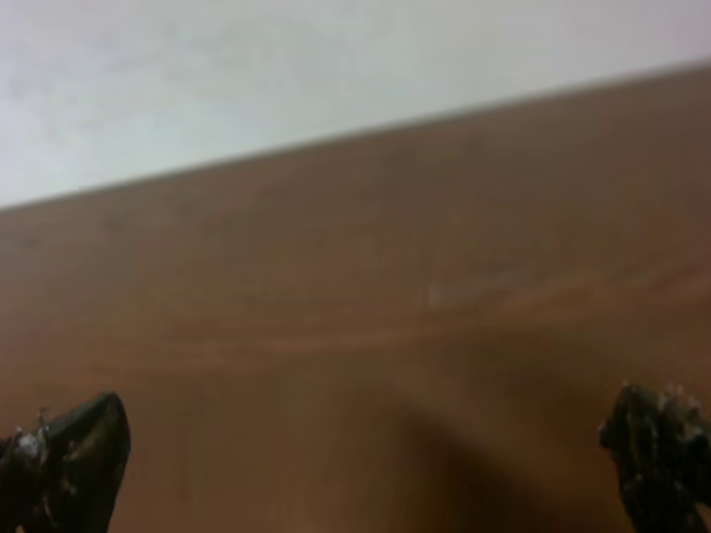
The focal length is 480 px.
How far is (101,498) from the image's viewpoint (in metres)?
0.09

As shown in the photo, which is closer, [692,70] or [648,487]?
[648,487]

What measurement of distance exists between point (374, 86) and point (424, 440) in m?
0.41

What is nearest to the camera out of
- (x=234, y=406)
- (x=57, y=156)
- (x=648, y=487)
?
(x=648, y=487)

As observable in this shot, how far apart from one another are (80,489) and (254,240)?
39.6 cm

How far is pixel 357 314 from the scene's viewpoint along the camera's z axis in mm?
362

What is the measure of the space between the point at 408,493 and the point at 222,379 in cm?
15.6

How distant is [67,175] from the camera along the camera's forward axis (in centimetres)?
62.3

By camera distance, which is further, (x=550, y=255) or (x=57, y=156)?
(x=57, y=156)

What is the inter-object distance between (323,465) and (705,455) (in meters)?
0.23

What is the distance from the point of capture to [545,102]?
21.61 inches

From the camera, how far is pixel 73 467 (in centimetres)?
7.7

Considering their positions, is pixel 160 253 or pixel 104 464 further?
pixel 160 253

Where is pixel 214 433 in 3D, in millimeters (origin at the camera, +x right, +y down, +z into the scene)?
(-91, 108, 310)

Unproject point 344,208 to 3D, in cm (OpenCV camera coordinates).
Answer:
(-1.1, -5.8, 47.7)

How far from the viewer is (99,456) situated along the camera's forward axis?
0.276ft

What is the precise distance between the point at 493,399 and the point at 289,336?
154 mm

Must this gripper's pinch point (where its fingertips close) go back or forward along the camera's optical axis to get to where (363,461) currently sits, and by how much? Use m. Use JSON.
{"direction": "forward", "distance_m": 0.178}

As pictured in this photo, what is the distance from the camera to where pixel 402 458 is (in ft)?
0.88

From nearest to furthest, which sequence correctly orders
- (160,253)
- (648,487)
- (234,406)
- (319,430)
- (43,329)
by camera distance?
(648,487) → (319,430) → (234,406) → (43,329) → (160,253)

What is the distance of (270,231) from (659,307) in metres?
0.33

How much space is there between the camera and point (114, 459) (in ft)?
0.29

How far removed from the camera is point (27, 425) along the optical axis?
35.2 centimetres

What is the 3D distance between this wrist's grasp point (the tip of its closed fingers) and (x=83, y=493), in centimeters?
4.9

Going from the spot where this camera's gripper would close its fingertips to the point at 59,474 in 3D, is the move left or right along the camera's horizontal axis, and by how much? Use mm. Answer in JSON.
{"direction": "left", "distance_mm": 46}

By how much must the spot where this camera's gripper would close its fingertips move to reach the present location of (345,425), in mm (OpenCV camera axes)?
(-6, 63, 198)

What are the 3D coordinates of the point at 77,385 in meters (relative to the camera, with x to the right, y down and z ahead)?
(-0.215, 0.092, 0.371)
